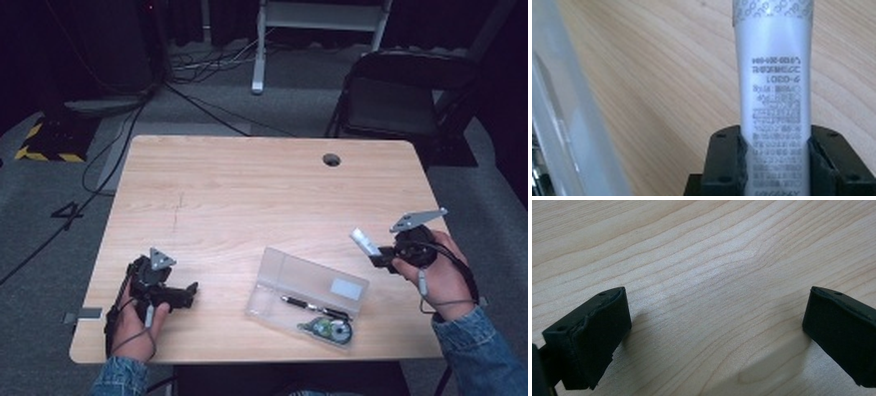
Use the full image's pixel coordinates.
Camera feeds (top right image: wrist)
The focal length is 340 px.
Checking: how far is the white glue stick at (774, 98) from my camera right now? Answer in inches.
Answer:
3.5
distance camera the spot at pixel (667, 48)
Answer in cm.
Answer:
22.6
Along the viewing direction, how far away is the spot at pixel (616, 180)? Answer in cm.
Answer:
19.5
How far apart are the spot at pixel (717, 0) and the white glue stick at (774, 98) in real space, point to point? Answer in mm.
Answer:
161
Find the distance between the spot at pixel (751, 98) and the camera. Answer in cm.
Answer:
9.1
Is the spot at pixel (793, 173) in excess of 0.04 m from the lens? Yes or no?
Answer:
yes
